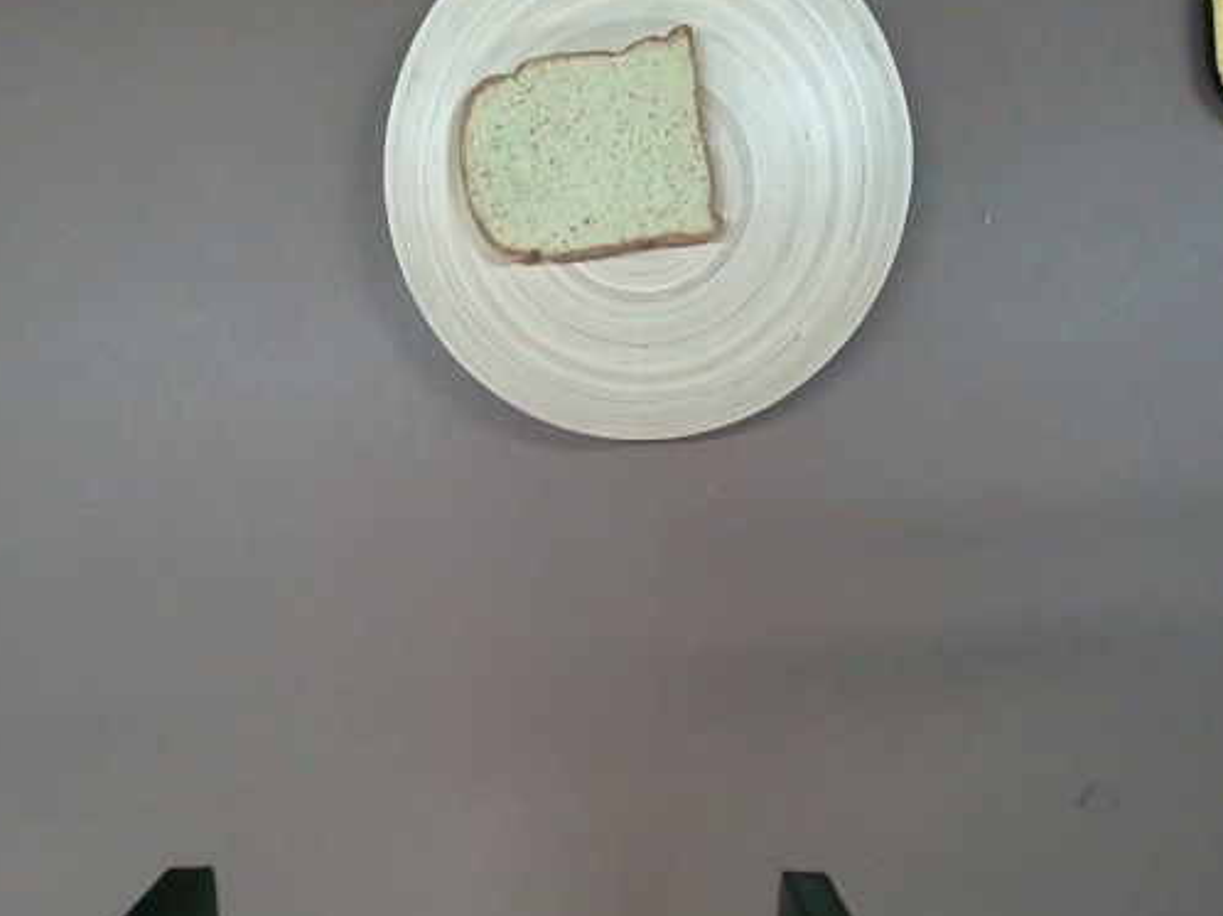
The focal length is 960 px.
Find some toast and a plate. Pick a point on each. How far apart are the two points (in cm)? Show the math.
Toast: at (590, 143), depth ≈ 54.5 cm
Plate: at (747, 337), depth ≈ 57.2 cm
Offset in the image plane ≈ 14.2 cm
Depth offset = 57.2 - 54.5 = 2.7 cm
Distance = √(offset in the image plane² + depth offset²) = √(14.2² + 2.7²) = 14.5 cm
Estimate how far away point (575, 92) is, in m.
0.539
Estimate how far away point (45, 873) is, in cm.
66.6
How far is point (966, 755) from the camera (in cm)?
62.5
